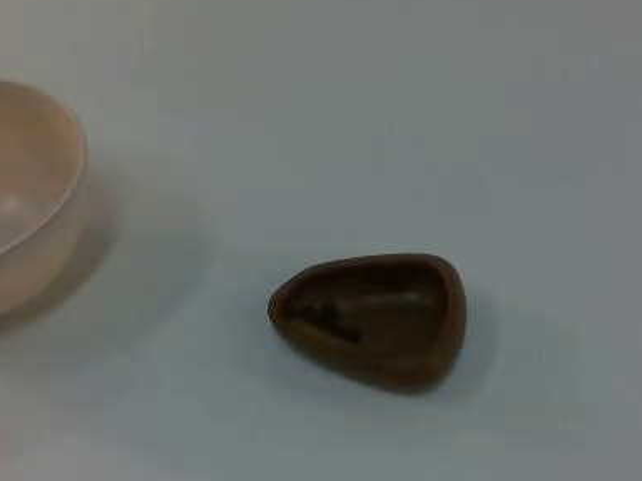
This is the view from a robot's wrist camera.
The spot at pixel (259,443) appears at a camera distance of 457 millimeters.
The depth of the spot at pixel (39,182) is 562 millimeters.
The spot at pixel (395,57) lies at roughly 660 millimeters from the camera.
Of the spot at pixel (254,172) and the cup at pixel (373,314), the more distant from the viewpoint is the spot at pixel (254,172).
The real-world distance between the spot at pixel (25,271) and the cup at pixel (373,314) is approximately 167 millimeters.
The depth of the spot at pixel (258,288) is 525 millimeters.
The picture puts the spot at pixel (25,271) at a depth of 479 millimeters.
